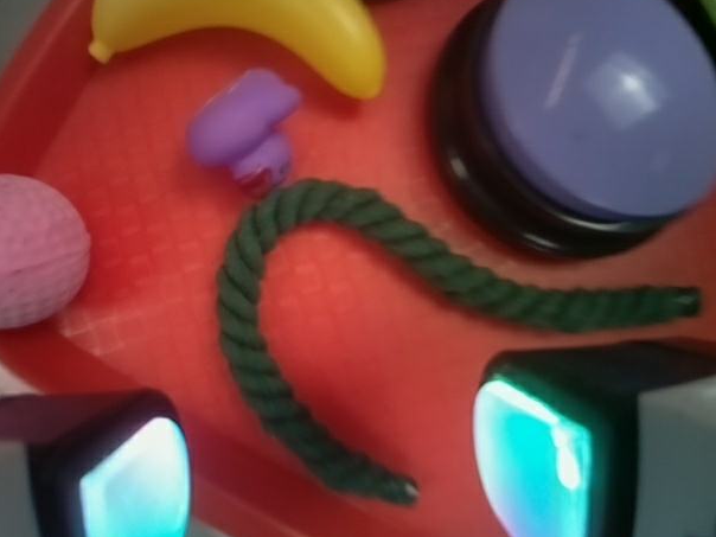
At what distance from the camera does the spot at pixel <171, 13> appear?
The depth is 10.4 cm.
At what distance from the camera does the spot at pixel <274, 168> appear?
The depth is 10.3 cm.
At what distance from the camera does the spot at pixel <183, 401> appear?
The depth is 11.0 cm.
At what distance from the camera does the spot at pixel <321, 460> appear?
The depth is 10.6 cm.
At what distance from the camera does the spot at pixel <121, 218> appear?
The depth is 11.2 cm.
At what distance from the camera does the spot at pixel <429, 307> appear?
The depth is 11.7 cm.
